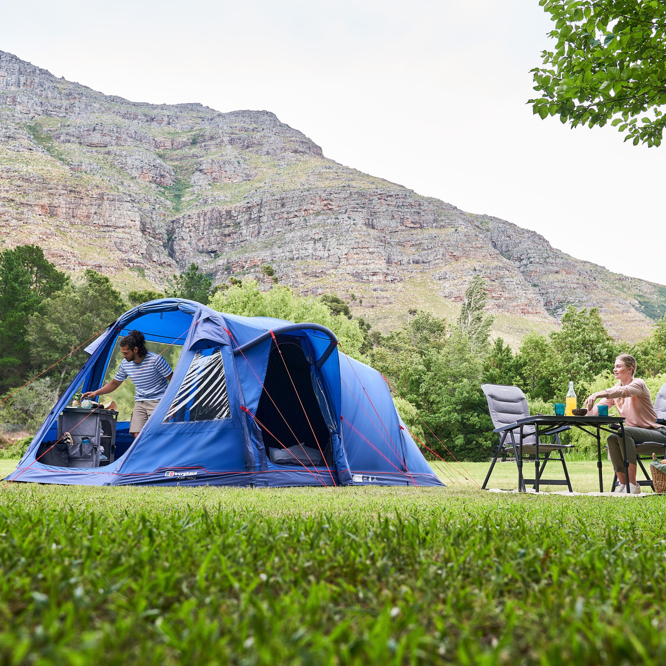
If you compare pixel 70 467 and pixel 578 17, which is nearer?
pixel 578 17

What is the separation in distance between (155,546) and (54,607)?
2.00ft

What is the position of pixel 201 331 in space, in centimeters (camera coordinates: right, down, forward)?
(-144, -1, 602)

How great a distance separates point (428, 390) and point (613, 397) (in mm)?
12504

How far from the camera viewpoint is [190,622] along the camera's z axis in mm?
1059

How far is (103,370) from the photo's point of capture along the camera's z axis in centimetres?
749

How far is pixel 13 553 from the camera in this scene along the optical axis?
154 cm

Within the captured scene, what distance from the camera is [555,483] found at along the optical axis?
5.66m

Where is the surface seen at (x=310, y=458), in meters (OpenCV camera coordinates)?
(-0.27, 1.51, 6.59)

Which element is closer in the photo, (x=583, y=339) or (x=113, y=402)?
(x=113, y=402)

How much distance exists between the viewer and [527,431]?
23.2ft

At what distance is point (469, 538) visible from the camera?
1981 mm

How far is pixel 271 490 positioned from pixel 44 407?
21146mm

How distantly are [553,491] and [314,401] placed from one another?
321cm

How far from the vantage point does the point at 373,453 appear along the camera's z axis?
6852mm

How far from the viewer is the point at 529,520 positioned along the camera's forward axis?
265 centimetres

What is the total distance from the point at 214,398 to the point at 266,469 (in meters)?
0.94

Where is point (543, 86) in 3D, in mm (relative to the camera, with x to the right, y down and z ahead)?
(1956, -2294, 5102)

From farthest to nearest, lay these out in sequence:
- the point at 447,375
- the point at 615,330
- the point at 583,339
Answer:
the point at 615,330, the point at 583,339, the point at 447,375

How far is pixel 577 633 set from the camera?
43.3 inches

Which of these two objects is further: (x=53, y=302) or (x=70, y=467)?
(x=53, y=302)

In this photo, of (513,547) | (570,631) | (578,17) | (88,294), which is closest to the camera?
(570,631)

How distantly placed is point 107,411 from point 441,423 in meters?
11.7
